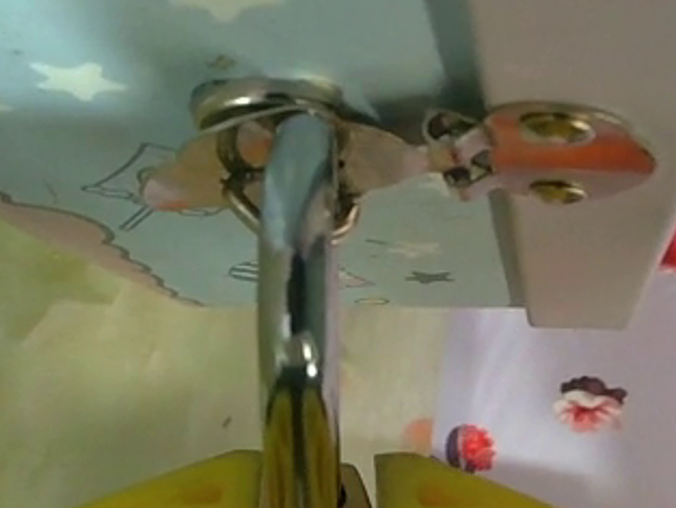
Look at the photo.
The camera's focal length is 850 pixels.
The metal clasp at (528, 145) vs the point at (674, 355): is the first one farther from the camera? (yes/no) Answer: No
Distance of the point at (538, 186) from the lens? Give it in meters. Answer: The point at (538, 186) sits about 0.082 meters away.
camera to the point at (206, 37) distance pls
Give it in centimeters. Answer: Somewhere near 6.3 centimeters.
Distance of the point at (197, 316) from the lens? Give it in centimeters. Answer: About 18.8 centimeters.
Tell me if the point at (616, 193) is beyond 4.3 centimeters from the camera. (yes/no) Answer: Yes
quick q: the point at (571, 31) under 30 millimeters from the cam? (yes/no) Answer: No
